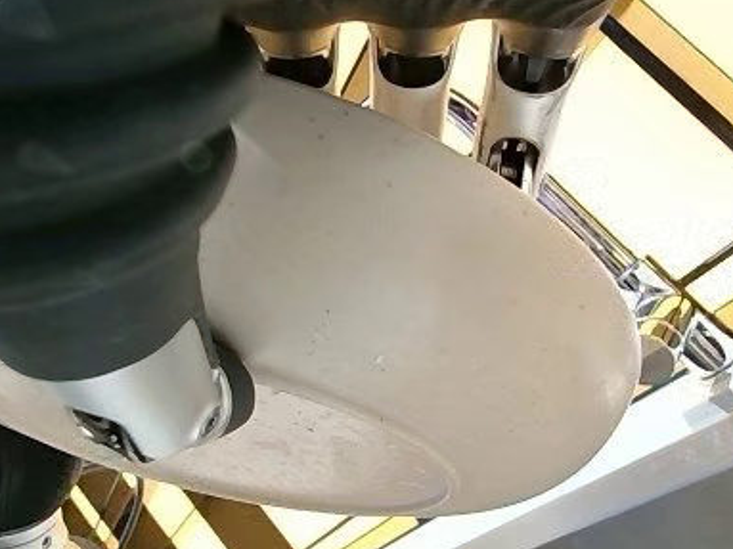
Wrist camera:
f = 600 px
I'm checking: point (431, 398) further than 6.6 cm from the camera? Reply YES or NO. Answer: YES
What distance separates point (712, 352) from point (192, 2)? Tell me briefly. Answer: approx 45.0 cm
Checking: how far is point (464, 475) from my camera right now? Tell me briefly. Answer: Approximately 12.8 cm.
Taking depth into account, what's the distance between point (16, 203) and point (464, 475)? Tell me briefly. Answer: Roughly 10.5 cm in a straight line.
Roughly how far is point (345, 393) from point (431, 398) in the actual scene? Tell me briefly. Answer: It's about 1.6 cm.
For this image, is the camera closer to point (712, 352) or not, when compared with point (16, 203)? Reply YES or NO. Answer: NO
What's the distance from my viewpoint to point (345, 393)? Tell me briefly. Answer: About 9.8 cm from the camera.
For point (728, 379) and point (192, 2), whose distance to the camera is larger? Tell me briefly. Answer: The more distant is point (728, 379).
